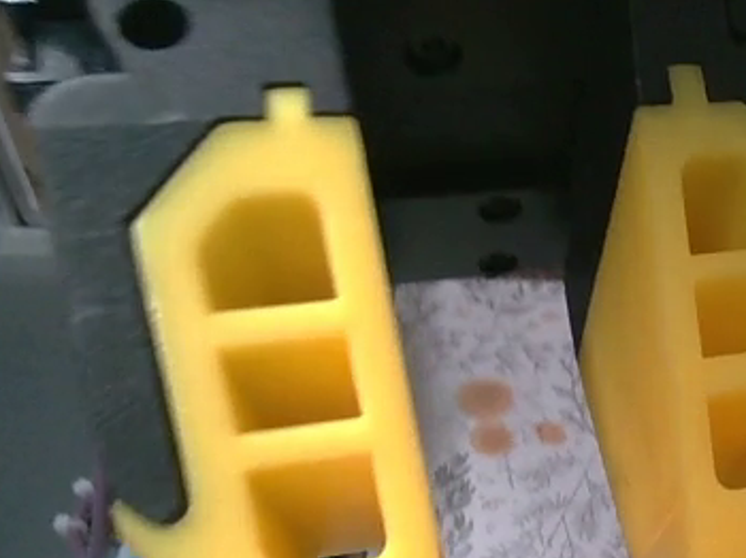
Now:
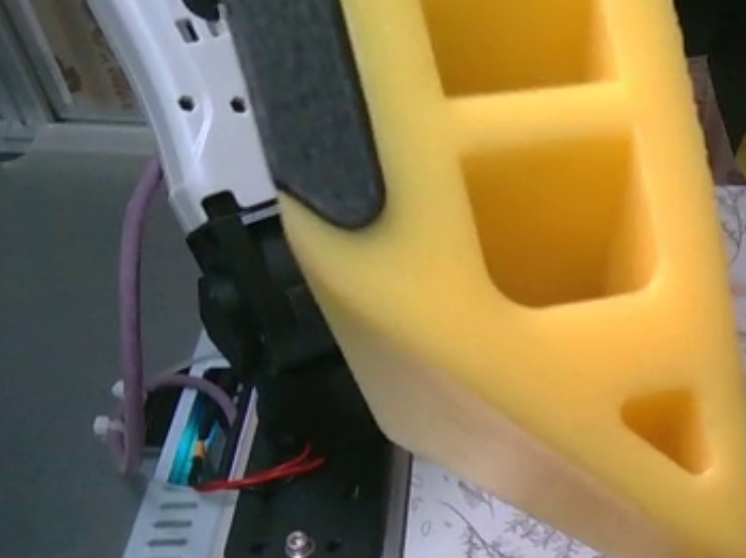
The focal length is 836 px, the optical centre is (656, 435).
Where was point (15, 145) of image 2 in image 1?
out of view
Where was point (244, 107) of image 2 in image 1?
hidden
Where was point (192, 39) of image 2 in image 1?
hidden
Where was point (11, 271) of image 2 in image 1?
out of view
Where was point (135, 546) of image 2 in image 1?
out of view
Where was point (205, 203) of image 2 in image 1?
hidden
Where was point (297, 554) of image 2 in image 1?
out of view
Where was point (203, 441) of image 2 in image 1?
hidden
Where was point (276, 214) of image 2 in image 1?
hidden
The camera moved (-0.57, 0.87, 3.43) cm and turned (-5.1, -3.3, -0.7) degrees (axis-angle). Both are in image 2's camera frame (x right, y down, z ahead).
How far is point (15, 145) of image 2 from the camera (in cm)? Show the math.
Match in image 1: out of view, so can't triangulate
Estimated depth ≈ 58.6 cm
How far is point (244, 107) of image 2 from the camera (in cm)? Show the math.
Match in image 1: hidden, so can't triangulate
Estimated depth ≈ 33.0 cm
